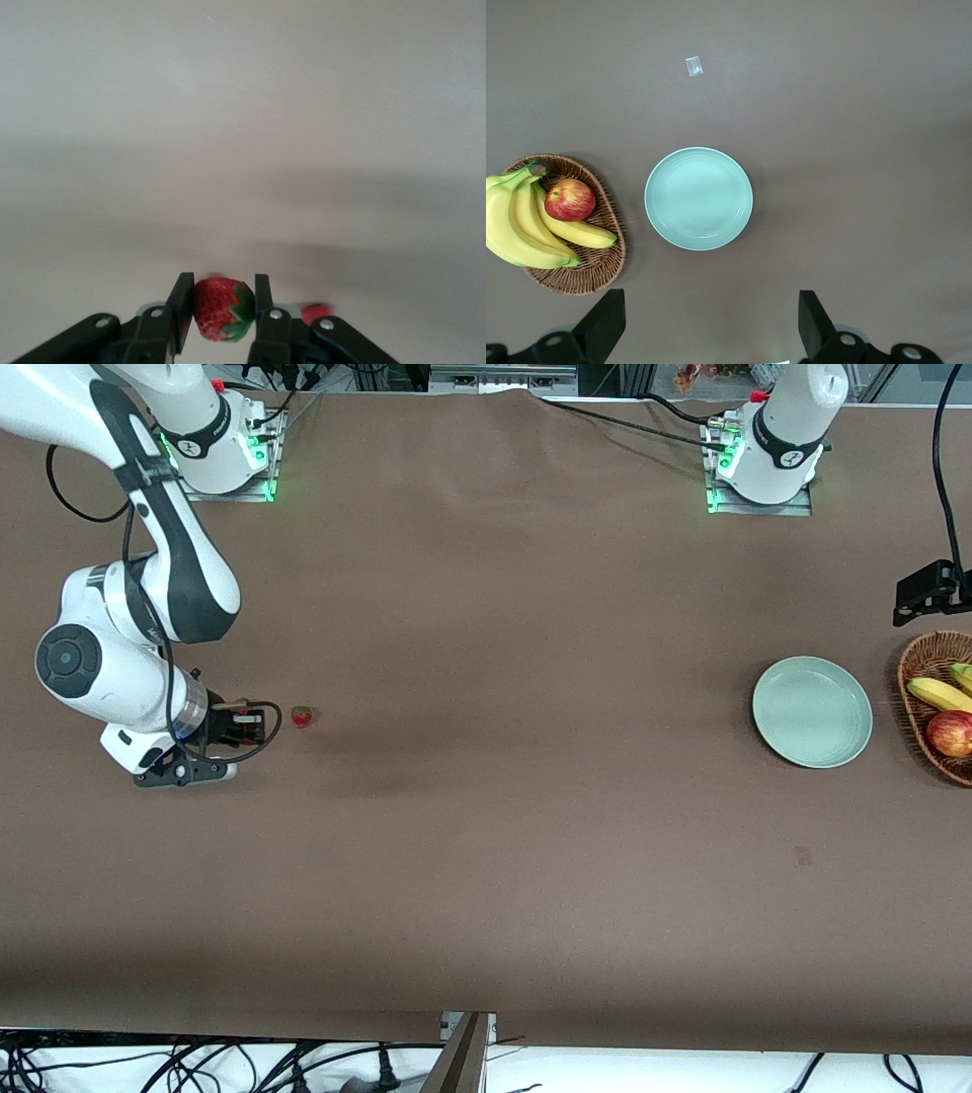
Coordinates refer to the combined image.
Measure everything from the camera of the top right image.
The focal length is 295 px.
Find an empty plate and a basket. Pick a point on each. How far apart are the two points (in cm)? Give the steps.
Empty plate: pixel (699, 198), depth ≈ 55.6 cm
Basket: pixel (589, 257), depth ≈ 57.3 cm
Gap across the image ≈ 24.6 cm
Depth gap = 57.3 - 55.6 = 1.7 cm
Distance = √(gap across the image² + depth gap²) = √(24.6² + 1.7²) = 24.7 cm
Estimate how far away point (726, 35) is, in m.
0.497
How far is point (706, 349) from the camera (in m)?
0.638
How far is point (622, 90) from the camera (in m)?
0.514
